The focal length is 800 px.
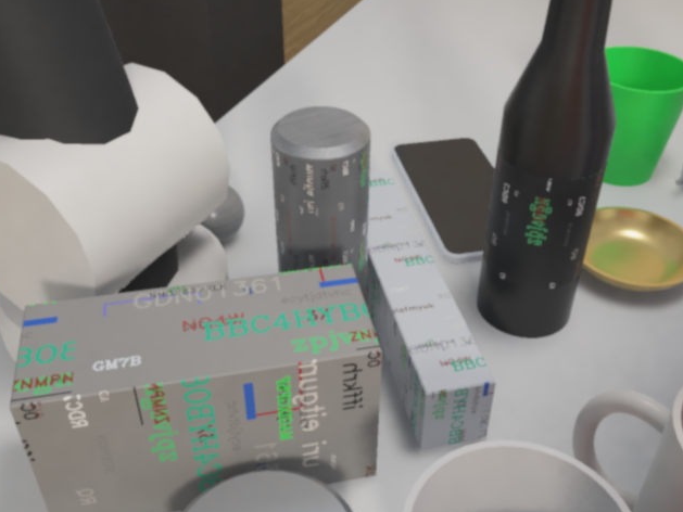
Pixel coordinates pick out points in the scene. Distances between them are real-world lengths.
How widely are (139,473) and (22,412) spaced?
64 millimetres

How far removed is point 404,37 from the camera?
0.84m

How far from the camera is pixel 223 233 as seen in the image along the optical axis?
0.54 meters

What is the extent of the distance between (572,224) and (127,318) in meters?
0.24

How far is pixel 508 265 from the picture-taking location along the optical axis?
0.46 meters

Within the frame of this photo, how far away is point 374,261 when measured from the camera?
475mm

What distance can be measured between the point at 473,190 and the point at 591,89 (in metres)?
0.21

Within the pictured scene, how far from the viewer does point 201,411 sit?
35.3 centimetres

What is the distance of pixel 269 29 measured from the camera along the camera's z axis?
1.84m

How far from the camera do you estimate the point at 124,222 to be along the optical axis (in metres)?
0.40

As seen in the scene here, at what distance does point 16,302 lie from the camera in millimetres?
445

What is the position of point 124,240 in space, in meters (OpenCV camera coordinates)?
(-0.108, -0.008, 0.404)

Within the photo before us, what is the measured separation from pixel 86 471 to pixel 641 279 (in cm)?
36.2

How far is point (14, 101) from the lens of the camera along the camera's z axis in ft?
1.25

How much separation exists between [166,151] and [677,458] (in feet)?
0.94

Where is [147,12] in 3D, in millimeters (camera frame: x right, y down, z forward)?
(-397, -499, 1653)

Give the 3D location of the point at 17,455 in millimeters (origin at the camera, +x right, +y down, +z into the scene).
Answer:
(-166, 103, 420)
